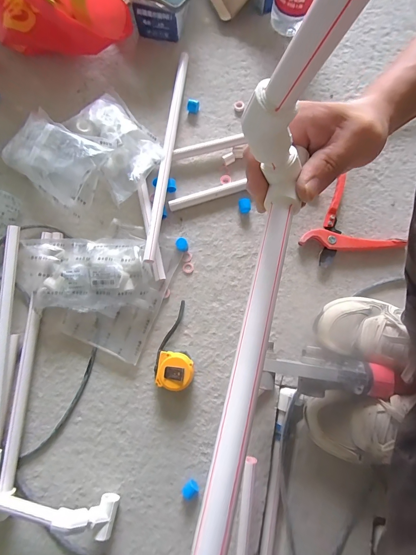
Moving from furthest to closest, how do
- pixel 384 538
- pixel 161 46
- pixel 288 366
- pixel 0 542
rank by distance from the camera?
pixel 161 46
pixel 0 542
pixel 288 366
pixel 384 538

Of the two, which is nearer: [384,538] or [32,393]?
[384,538]

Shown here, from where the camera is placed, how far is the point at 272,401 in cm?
51.0

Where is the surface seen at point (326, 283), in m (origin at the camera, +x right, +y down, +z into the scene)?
(0.232, 0.012, 0.543)

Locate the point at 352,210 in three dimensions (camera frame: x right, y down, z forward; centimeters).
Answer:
(29.7, -13.8, 56.8)

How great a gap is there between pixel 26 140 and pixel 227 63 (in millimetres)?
465

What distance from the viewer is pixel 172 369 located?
48.9 cm

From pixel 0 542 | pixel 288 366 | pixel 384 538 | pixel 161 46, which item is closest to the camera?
pixel 384 538

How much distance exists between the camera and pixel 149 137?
578 mm

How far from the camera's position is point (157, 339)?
0.54 metres

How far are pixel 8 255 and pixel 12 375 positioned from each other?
22.7cm

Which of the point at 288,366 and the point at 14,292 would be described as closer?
the point at 288,366

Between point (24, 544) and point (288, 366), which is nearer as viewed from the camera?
point (288, 366)

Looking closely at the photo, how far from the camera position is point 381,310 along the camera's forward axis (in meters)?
0.48

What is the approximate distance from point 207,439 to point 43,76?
0.85 metres

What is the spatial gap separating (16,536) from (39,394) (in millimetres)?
228

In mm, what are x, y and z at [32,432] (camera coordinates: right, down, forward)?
(-315, 278, 514)

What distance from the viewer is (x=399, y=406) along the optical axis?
0.42m

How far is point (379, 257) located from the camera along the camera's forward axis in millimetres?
538

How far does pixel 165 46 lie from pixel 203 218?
43.2cm

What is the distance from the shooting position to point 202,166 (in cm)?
59.7

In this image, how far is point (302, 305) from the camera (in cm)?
53.8

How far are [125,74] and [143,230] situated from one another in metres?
0.38
